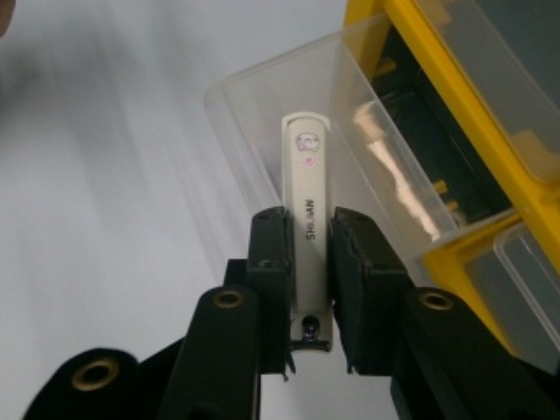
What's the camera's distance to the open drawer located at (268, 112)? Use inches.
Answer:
8.1
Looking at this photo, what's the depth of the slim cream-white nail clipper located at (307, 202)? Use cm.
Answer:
9.0
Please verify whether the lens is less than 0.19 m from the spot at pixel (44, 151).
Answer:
Nope
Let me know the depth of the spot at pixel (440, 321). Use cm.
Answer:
6.1
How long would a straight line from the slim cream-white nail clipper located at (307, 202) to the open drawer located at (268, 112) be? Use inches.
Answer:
5.0
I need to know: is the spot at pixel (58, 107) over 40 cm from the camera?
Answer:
Nope
